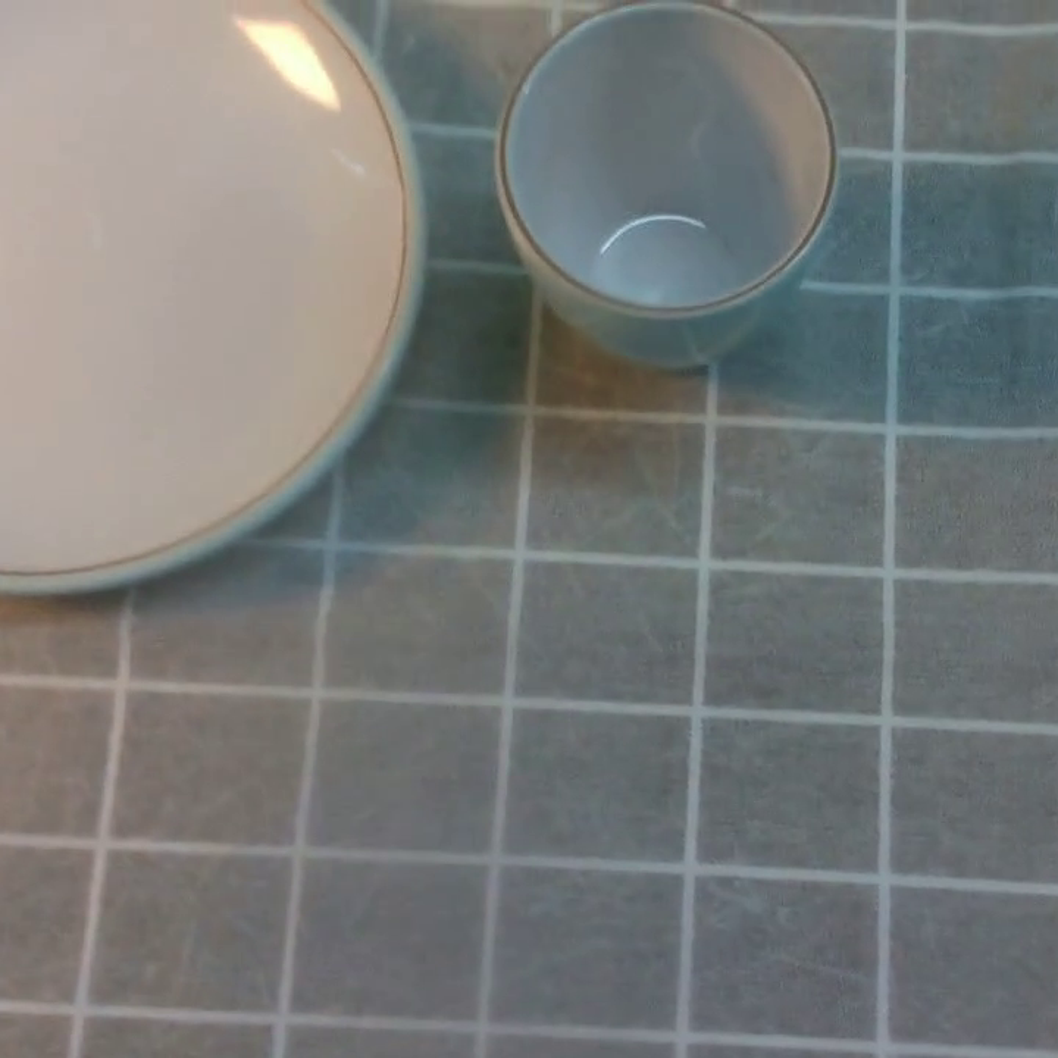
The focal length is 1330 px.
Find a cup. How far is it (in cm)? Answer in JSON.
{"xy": [663, 175], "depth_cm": 35.3}
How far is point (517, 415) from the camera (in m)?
0.355
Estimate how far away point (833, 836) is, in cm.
33.6
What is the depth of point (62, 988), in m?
0.324
